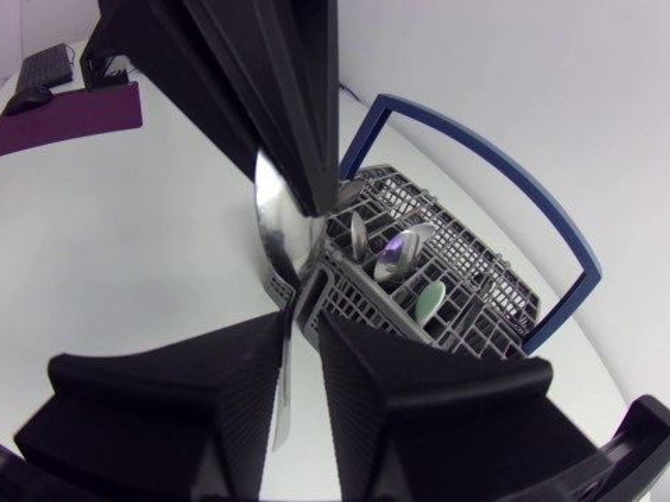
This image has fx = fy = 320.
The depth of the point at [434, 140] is 675 mm.
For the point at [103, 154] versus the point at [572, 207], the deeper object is the point at [572, 207].
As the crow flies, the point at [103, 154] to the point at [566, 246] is 808 mm.
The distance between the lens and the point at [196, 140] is 456 mm.
